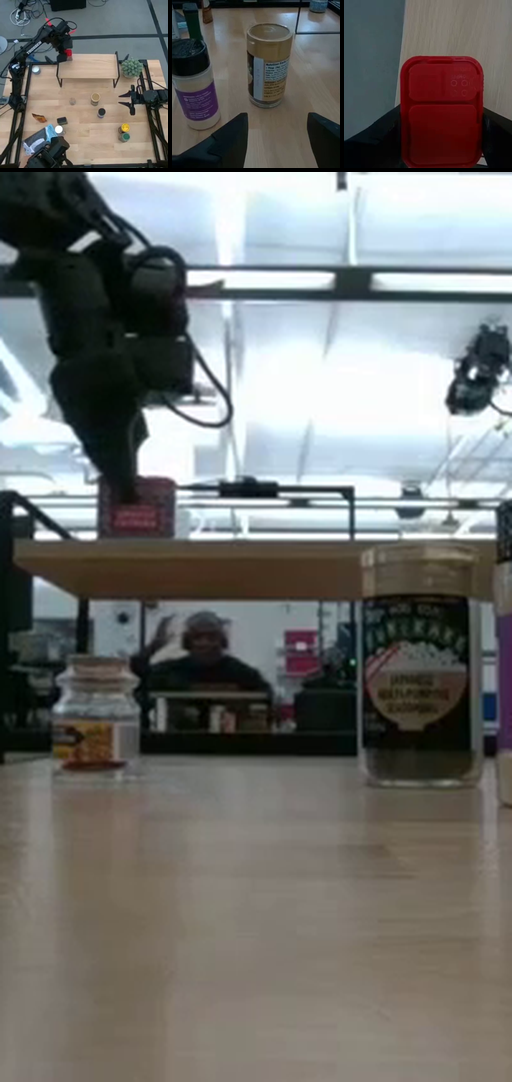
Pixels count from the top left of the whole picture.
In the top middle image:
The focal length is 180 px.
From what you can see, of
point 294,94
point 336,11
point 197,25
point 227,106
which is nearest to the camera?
point 227,106

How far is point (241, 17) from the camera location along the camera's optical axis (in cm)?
58.7

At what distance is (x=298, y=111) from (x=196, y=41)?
0.569ft

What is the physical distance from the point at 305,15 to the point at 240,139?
2.055 feet

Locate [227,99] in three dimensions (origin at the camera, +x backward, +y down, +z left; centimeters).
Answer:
(-28.9, 2.6, 4.7)

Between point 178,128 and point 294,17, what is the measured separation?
51.0 centimetres

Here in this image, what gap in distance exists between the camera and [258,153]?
0.22 m

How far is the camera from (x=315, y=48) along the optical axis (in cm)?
43.0

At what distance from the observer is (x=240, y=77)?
33.5 cm

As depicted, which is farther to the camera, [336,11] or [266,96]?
[336,11]

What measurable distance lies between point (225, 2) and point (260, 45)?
523 mm

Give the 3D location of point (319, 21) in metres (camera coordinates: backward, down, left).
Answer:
(-0.578, -0.206, -0.208)

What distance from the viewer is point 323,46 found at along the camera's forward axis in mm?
441

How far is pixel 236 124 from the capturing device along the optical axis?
0.09 meters

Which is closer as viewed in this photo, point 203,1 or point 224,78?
point 224,78

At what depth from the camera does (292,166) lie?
203 millimetres

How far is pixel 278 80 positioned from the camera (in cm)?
24.4
